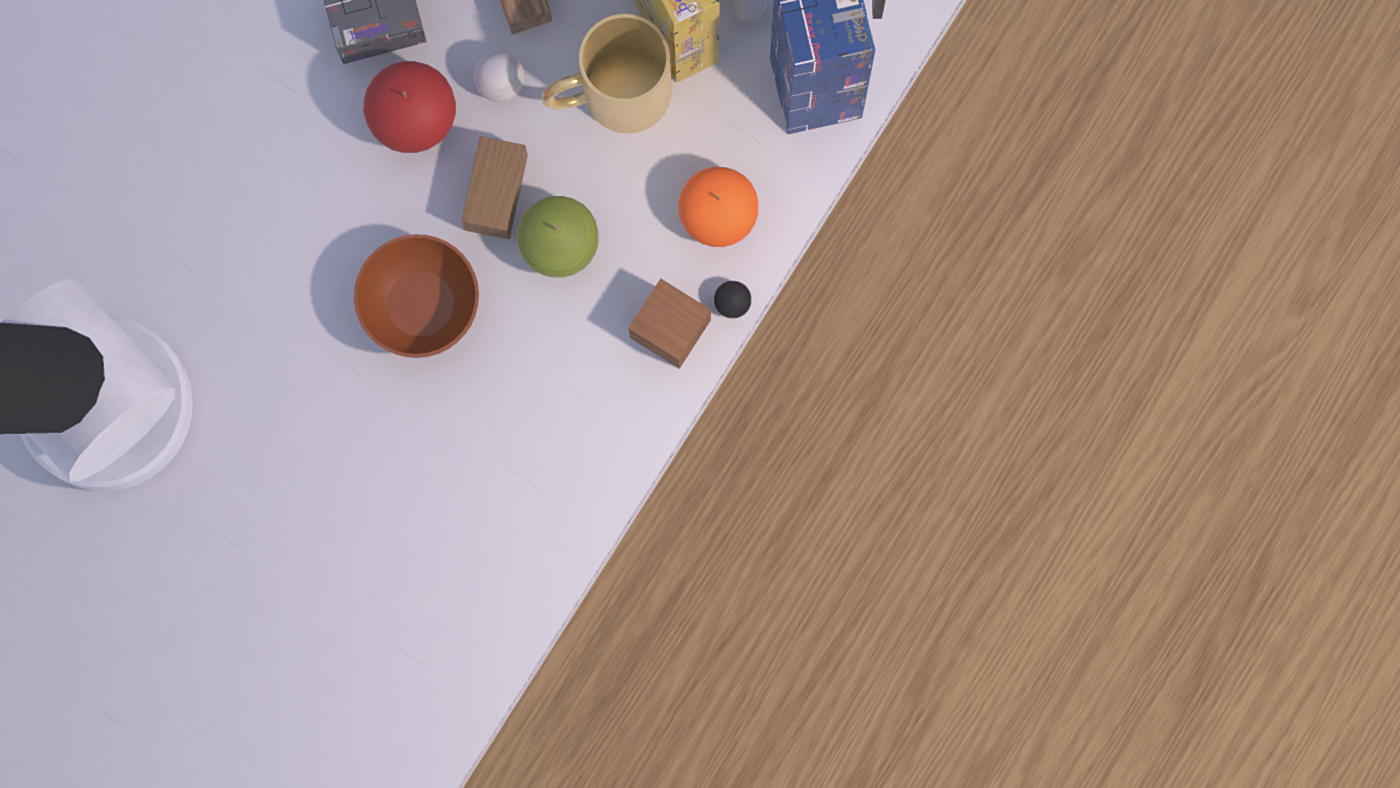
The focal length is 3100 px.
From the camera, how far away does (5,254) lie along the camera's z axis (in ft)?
8.609

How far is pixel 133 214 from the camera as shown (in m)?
2.629

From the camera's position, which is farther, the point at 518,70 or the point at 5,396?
the point at 518,70

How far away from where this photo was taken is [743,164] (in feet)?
8.639

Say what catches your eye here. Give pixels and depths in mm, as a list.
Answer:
- bowl (416, 296): 2613 mm
- block (670, 323): 2562 mm

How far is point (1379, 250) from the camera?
3321 mm

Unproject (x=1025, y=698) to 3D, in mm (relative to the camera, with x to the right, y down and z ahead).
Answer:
(341, 319, 3249)

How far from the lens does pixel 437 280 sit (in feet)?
8.578

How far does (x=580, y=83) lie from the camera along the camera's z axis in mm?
2551

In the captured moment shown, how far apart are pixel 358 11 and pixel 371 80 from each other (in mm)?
69

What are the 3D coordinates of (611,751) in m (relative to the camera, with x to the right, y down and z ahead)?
(-0.093, 0.374, 3.243)

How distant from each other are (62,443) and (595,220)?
1.577 feet

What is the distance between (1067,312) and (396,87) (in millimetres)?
995

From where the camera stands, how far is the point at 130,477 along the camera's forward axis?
8.402 feet

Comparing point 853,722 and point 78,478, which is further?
point 853,722

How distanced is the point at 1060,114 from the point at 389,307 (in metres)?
1.007

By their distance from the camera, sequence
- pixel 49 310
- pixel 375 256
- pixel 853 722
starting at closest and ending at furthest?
1. pixel 49 310
2. pixel 375 256
3. pixel 853 722

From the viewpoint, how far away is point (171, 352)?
8.458 feet
